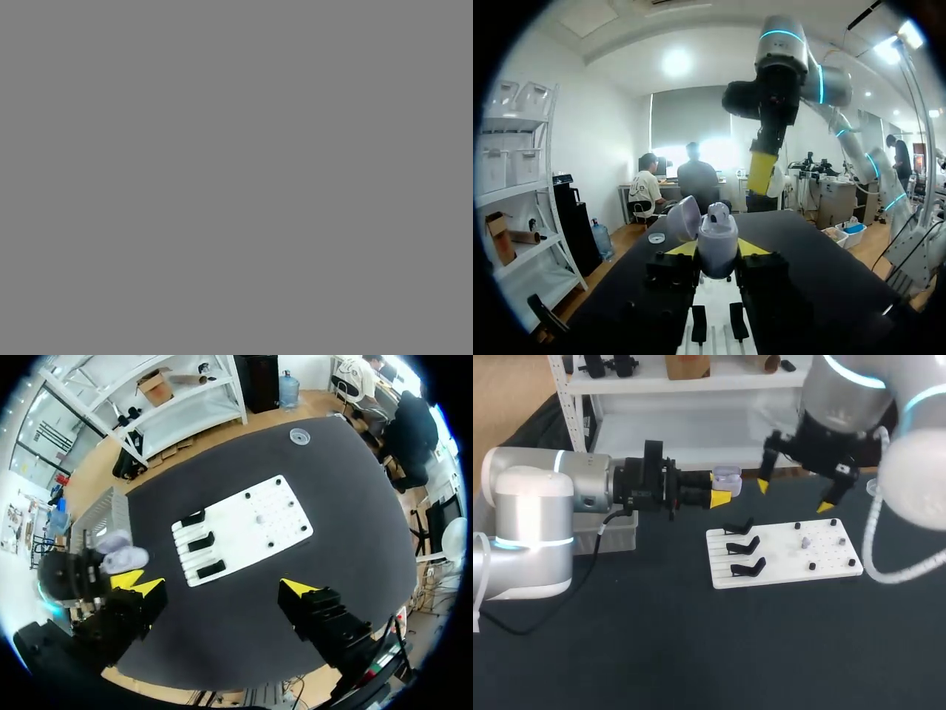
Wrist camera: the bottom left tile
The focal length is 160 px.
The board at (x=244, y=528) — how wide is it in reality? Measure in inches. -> 6.2 inches
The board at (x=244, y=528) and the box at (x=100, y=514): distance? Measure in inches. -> 20.8 inches
